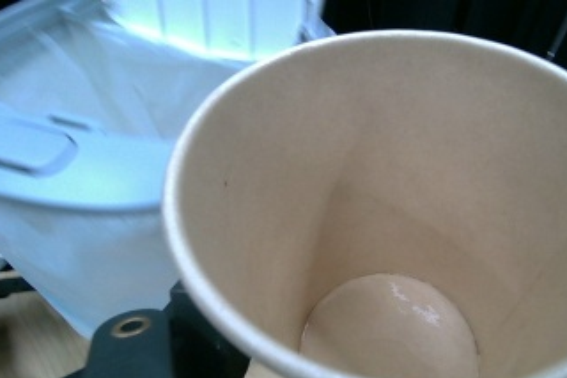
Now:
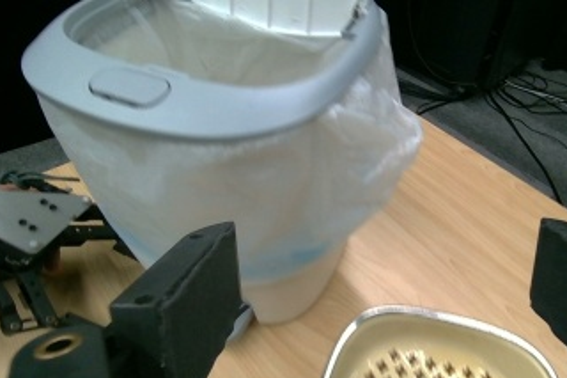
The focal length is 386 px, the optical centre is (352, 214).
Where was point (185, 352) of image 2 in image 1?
on the gripper
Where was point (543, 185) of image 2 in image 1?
hidden
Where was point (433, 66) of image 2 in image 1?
hidden
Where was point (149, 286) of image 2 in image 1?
on the gripper
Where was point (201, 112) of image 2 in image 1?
[112, 177]
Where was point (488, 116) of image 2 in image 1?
hidden
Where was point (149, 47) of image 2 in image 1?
[68, 76]
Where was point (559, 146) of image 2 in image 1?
hidden
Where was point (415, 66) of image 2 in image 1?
hidden
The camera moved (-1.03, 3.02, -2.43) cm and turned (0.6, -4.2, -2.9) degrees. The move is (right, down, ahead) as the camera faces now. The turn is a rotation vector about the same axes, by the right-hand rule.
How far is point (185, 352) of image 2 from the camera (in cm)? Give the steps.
In image 1: it moves with the camera, so can't triangulate
Depth by eye ≈ 6.5 cm
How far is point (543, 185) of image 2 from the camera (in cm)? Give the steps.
In image 1: hidden, so can't triangulate
Depth by eye ≈ 147.1 cm
